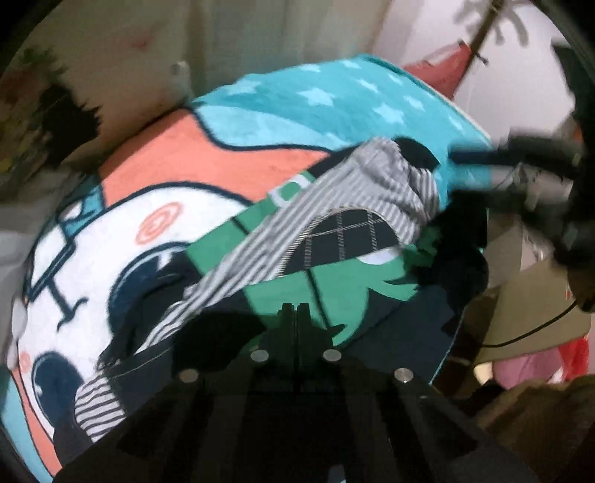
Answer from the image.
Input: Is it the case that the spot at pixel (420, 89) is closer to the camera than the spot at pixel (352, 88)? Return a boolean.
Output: False
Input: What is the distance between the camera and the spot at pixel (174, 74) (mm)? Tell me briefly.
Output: I'd estimate 168mm.
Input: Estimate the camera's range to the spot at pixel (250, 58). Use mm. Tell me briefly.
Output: About 264mm.
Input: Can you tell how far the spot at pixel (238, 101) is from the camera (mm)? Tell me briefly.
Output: It's roughly 237mm from the lens.
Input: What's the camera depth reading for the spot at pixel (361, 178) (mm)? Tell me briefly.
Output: Its depth is about 204mm.
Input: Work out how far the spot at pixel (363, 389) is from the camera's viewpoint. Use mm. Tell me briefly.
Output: Approximately 58mm.
